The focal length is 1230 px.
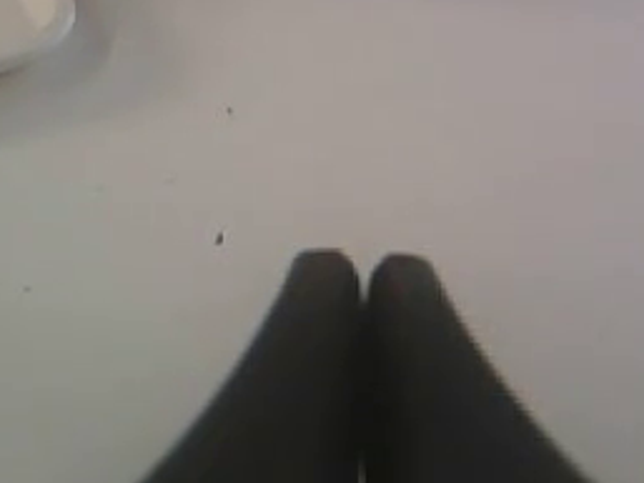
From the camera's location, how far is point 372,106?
0.416 m

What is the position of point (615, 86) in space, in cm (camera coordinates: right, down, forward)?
(10.4, -5.5, 43.4)

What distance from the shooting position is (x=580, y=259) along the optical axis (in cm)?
36.9

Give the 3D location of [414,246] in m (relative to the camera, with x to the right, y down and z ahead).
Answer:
(0.027, 0.001, 0.369)

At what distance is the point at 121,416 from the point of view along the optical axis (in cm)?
31.9

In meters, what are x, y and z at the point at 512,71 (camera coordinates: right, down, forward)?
(0.068, -0.060, 0.436)

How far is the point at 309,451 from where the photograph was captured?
0.084 m

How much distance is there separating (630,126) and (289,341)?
0.337 metres

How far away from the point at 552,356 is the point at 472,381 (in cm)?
25.3

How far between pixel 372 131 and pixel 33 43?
0.390 ft

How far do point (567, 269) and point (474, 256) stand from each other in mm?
27

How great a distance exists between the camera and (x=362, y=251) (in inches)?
14.39

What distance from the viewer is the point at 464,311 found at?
351 millimetres

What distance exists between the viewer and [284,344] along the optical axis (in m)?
0.101

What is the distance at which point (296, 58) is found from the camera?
434 mm

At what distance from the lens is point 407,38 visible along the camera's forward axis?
447 mm

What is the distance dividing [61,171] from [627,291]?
0.568ft

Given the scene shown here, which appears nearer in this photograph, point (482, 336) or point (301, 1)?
point (482, 336)

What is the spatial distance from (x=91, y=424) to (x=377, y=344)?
22.9cm
